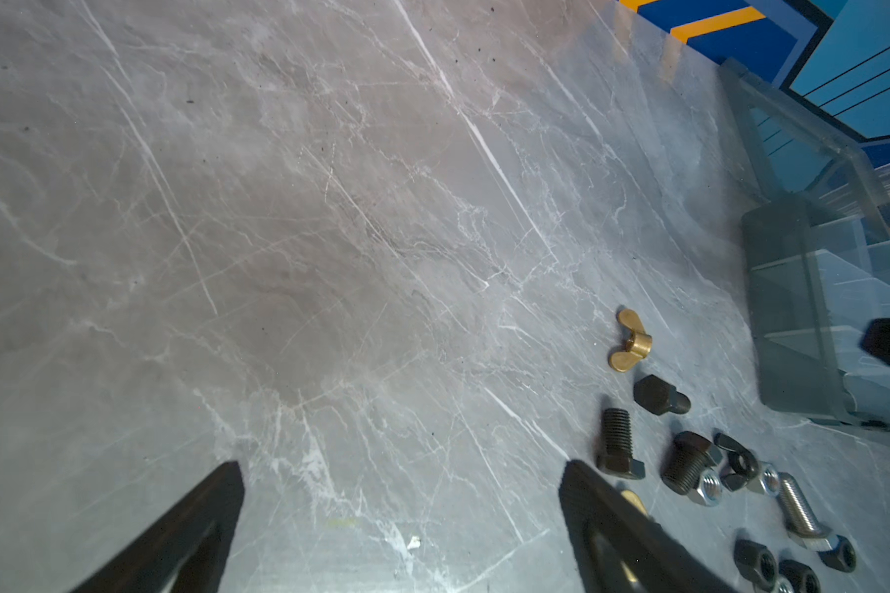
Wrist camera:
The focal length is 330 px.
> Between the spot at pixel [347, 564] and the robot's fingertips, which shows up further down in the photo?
The spot at pixel [347, 564] is further down in the photo.
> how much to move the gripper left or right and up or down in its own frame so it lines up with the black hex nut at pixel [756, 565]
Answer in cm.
It's 26.1 cm right and 19.1 cm down in the gripper's frame.
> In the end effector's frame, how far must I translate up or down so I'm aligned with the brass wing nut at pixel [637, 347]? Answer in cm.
You'd move 6.1 cm down.
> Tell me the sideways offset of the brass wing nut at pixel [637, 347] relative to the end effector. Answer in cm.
17.8 cm right, approximately.
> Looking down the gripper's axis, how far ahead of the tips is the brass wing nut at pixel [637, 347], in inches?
Estimated 5.7 in.
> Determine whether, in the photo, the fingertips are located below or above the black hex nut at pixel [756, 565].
The fingertips appear above the black hex nut at pixel [756, 565] in the photo.
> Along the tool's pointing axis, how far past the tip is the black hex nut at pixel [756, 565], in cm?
Around 7.1 cm to go.
